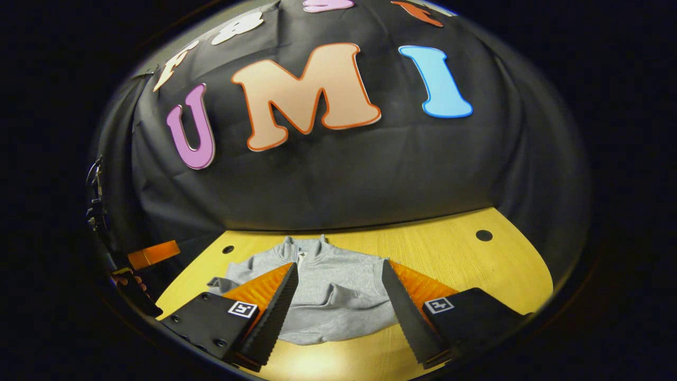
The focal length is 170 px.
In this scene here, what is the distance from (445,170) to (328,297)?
0.461m

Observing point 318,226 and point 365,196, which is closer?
point 365,196

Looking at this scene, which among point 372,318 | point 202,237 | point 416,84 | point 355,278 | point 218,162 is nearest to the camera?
point 372,318

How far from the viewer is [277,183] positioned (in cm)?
45.9

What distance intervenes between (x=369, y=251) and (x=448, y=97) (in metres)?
0.556

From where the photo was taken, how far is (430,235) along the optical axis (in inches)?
15.90

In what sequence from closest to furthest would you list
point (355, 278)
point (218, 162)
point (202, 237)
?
point (355, 278), point (218, 162), point (202, 237)

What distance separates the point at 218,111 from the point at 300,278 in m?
0.573

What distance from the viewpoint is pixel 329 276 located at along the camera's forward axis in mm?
321

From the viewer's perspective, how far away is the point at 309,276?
0.331 metres

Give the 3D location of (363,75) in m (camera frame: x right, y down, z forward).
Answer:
(0.065, -0.360, 0.339)

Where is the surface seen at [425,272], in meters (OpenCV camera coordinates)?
(0.188, 0.191, 0.297)

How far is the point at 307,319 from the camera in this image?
21.6cm

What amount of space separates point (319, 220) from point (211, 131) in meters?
0.466

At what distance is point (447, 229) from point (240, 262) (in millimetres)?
624

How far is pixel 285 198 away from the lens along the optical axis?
0.477 metres

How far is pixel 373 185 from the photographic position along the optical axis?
443 millimetres

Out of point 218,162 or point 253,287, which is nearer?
point 253,287

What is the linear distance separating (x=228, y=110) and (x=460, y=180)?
72.9 cm

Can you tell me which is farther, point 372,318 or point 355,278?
point 355,278

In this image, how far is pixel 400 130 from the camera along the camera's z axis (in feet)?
1.289

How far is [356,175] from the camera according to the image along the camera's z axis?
1.435 feet

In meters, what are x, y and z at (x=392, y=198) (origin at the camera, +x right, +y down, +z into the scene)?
(0.148, 0.011, 0.451)
